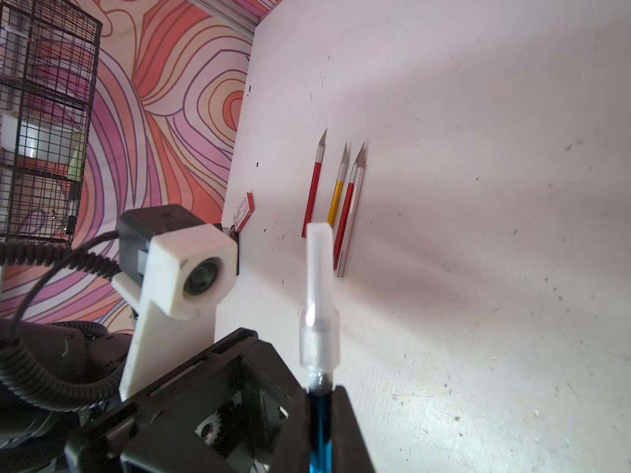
How far is the spot at 556,436 from where the picture was taken? [inches]
=> Close to 6.3 inches.
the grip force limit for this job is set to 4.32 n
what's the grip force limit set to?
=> the grip force limit is set to 4.32 n.
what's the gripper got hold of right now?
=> a blue pen-like tool with a clear cap
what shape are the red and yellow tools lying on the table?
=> long and thin with pointed tips
Which one is farther, camera-wise: the translucent protective cap seen at 318,295 or the spot at 621,355?
=> The more distant is the spot at 621,355.
nearer the camera? the spot at 266,185 or the spot at 389,89
=> The spot at 389,89, I think.
What's the camera depth reading for the spot at 605,91? [inches]
=> It's 6.4 inches away.
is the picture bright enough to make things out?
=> yes, it's fairly bright
